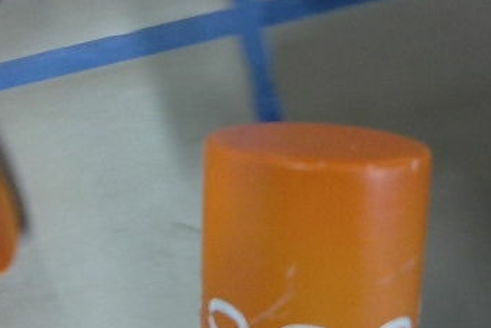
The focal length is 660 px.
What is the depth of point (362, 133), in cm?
14.8
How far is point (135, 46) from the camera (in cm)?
25.2
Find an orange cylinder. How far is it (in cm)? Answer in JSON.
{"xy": [313, 274], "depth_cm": 11.9}
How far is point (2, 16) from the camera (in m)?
0.251
